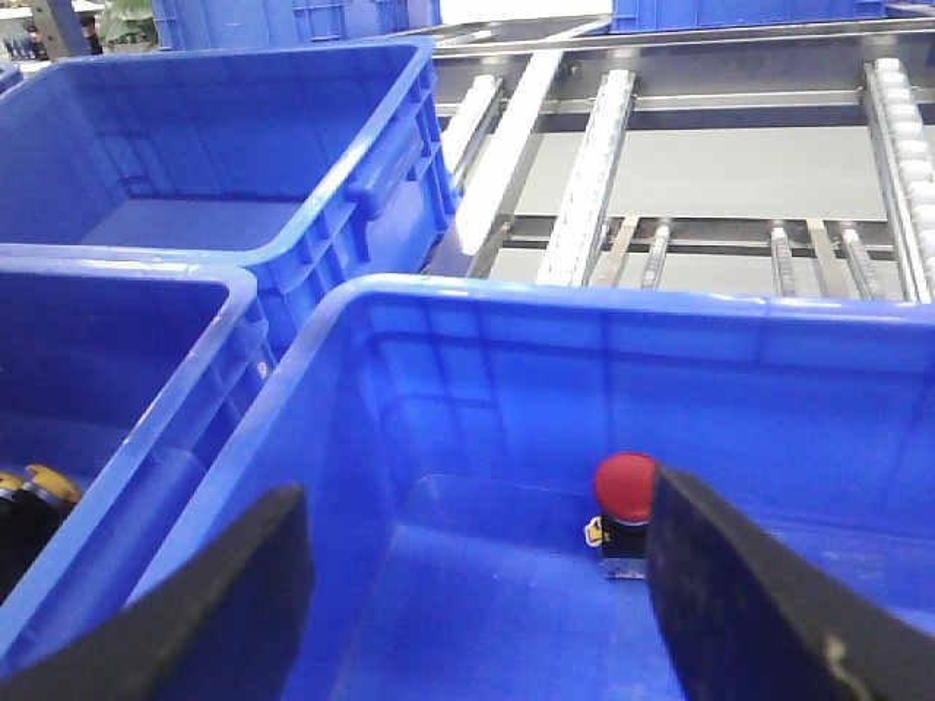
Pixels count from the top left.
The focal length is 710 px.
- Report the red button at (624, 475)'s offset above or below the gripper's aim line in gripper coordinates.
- down: 115 millimetres
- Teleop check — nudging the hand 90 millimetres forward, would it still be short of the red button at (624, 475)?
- yep
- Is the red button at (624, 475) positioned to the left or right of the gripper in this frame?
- right
